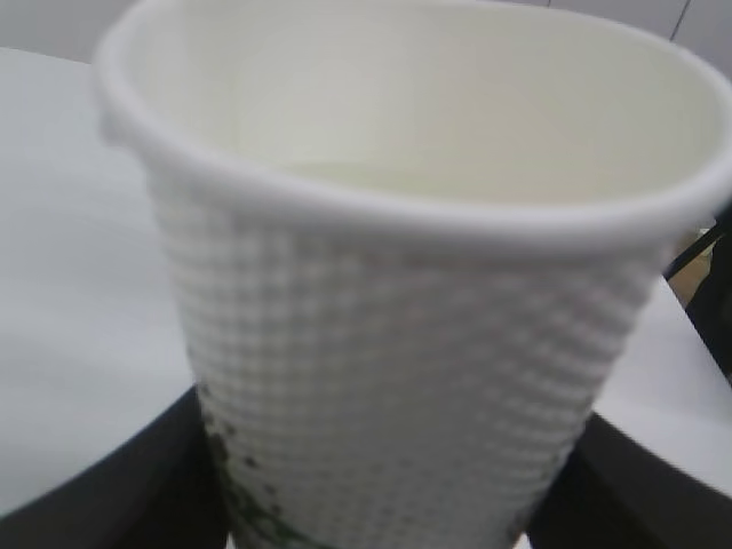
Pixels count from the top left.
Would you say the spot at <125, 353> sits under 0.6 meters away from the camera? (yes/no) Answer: Yes.
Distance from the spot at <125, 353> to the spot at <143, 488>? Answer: Close to 183 millimeters.
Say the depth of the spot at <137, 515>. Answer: The spot at <137, 515> sits about 62 millimeters away.
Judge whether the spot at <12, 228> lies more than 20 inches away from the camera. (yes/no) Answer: No.
